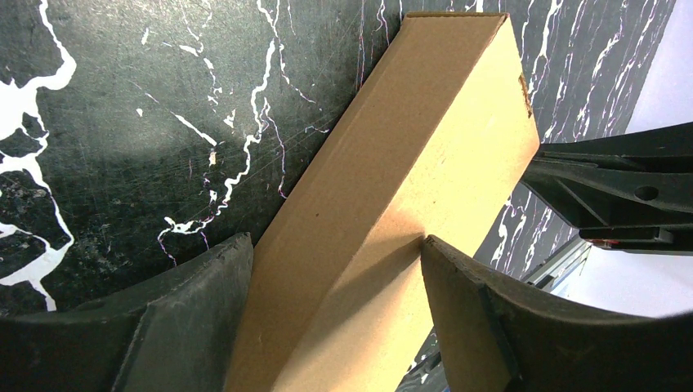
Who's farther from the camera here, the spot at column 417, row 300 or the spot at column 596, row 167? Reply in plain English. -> I'd go with the spot at column 596, row 167.
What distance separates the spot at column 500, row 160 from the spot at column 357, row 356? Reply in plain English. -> Just about 11.1 centimeters.
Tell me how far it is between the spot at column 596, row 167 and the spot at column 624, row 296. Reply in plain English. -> The distance is about 62.4 centimeters.
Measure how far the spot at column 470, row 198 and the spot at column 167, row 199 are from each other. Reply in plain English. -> My estimate is 12.7 centimeters.
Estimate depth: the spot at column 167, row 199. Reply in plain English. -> Looks like 12.3 centimeters.
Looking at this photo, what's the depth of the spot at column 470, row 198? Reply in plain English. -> The depth is 16.2 centimeters.
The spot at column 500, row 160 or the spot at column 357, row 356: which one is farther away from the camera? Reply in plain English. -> That would be the spot at column 500, row 160.
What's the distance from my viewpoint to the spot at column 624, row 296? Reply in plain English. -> Roughly 65.3 centimeters.
